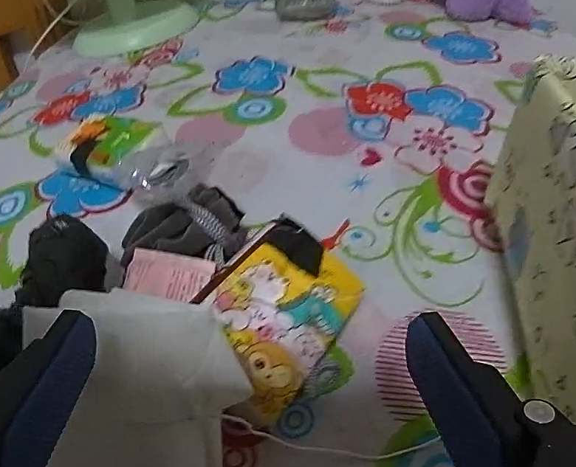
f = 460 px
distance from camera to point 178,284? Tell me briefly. Point 178,284 sits 0.187 m from the camera.
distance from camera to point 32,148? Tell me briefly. Point 32,148 sits 0.341 m from the camera.
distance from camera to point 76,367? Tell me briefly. Point 76,367 sits 0.098 m from the camera.
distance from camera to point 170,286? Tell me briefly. Point 170,286 sits 0.187 m from the camera.
